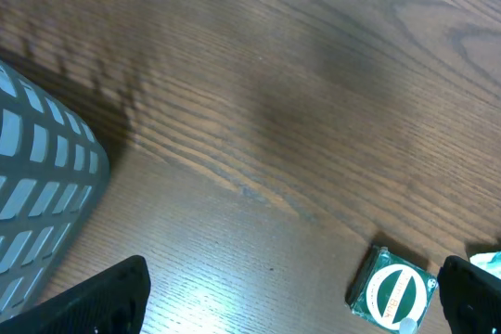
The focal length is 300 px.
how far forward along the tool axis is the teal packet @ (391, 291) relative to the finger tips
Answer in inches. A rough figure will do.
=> Roughly 5 inches
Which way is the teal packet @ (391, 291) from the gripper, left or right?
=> Right
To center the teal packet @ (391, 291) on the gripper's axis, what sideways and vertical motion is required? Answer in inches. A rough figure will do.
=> Right by 4 inches; down by 6 inches
